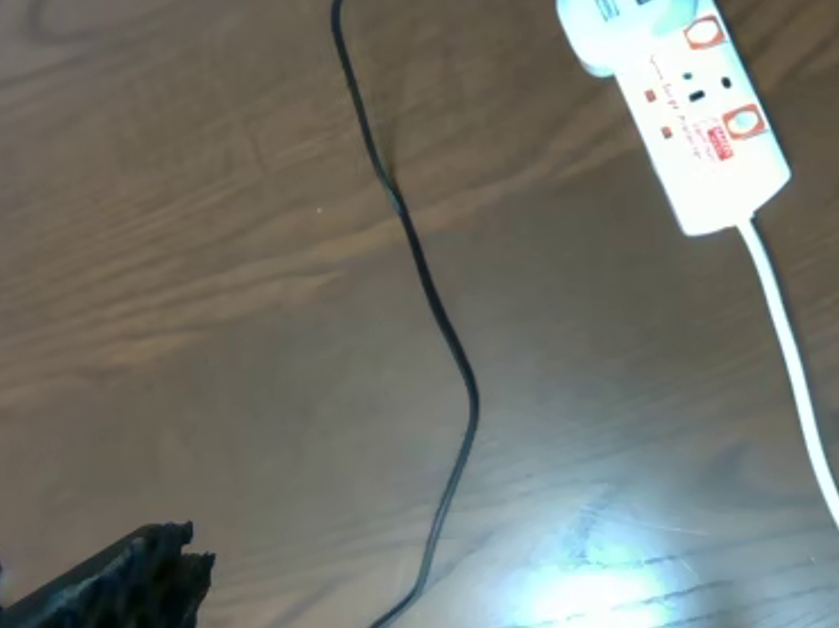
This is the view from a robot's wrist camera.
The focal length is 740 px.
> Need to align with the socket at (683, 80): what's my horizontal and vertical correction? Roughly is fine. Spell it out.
Right: eight centimetres and up: one centimetre.
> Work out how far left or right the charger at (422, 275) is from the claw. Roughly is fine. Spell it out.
Left: seven centimetres.
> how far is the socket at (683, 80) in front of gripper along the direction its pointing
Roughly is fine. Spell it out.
Thirty-four centimetres.
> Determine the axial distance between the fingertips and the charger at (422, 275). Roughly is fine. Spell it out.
Thirty-four centimetres.
